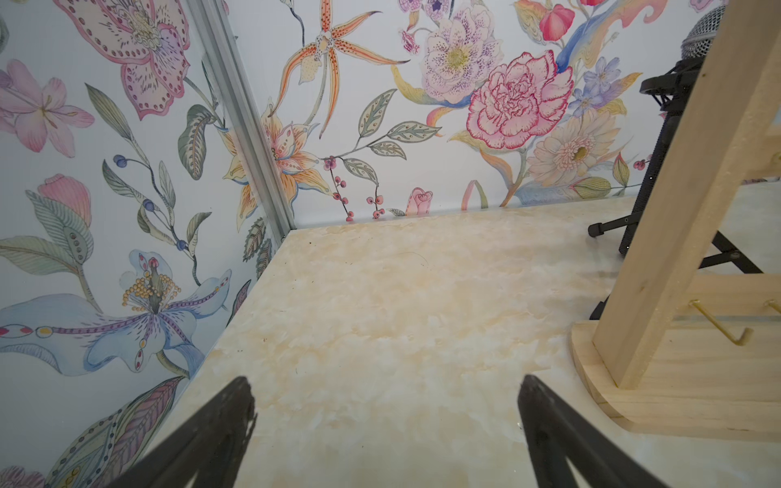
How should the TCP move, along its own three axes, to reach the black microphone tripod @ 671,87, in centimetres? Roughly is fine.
right 27; up 9; forward 23

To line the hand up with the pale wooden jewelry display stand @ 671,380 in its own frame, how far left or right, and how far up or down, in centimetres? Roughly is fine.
right 21; down 10

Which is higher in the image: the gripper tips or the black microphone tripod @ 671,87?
the black microphone tripod @ 671,87

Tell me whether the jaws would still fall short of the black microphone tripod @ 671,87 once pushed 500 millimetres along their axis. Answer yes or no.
no

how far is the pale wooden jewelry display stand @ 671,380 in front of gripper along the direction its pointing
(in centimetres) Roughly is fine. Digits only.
8

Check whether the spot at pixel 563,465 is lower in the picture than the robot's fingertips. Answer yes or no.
yes

